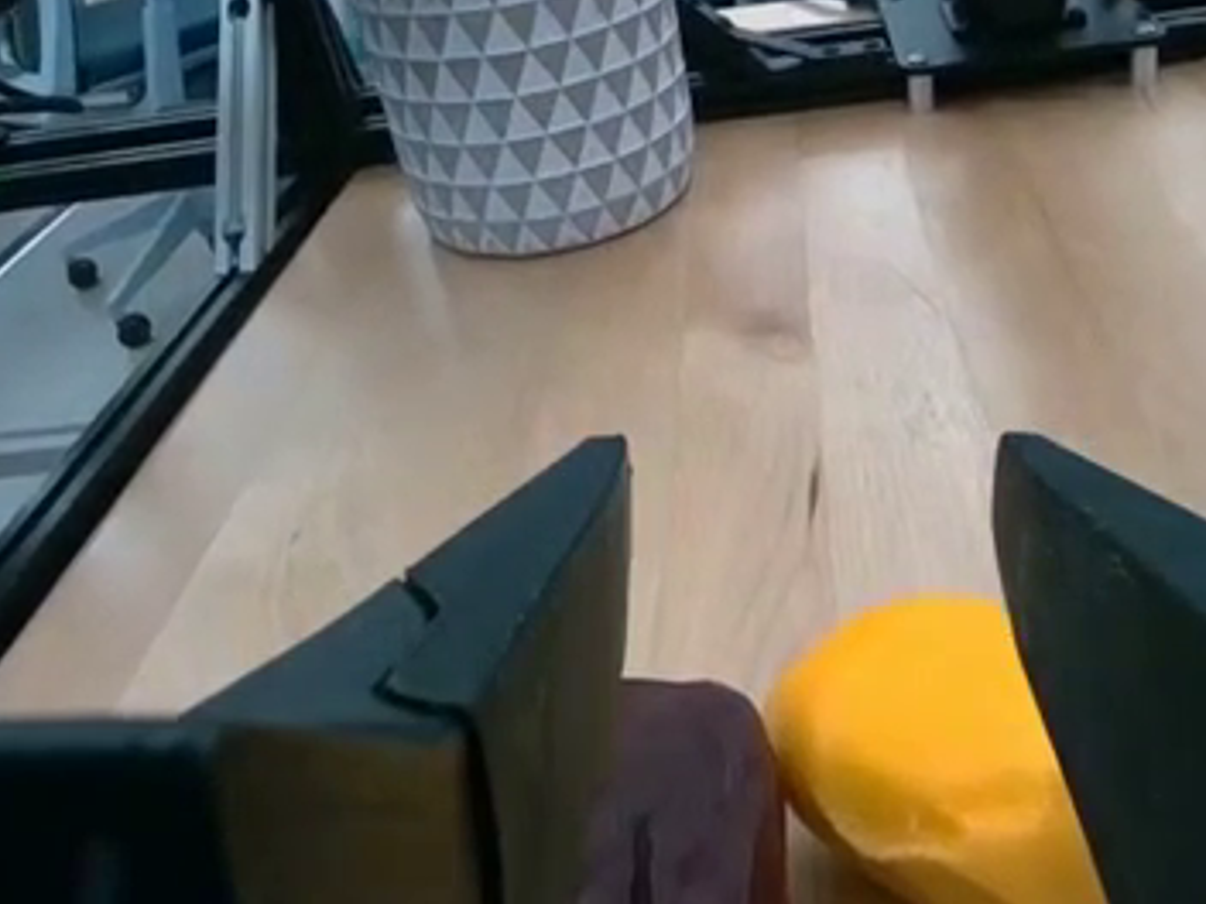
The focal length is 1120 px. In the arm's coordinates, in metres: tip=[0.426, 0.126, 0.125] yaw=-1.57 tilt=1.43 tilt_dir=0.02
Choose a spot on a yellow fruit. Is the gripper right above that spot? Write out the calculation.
Yellow fruit: at (916, 748)
Going straight down, the gripper lands: below the picture
Gap right in the picture: about 0.008 m
Gap up in the picture: about 0.044 m
Picture right, in the arm's axes = (cos(yaw), sin(yaw)) = (cos(-1.57), sin(-1.57)) = (0.001, -1.000)
Picture up, in the arm's axes = (-sin(yaw), cos(yaw)) = (1.000, 0.001)
Move = gap right * picture right + gap up * picture up = 0.008 * (0.001, -1.000) + 0.044 * (1.000, 0.001) = (0.044, -0.008) m
Target = tip + move = (0.426, 0.126) + (0.044, -0.008) = (0.470, 0.118) m
Length of the move = sqrt(0.044^2 + (-0.008)^2) = 0.045 m
Lined up (within 0.02 m)? 0.045 >= 0.02, so no
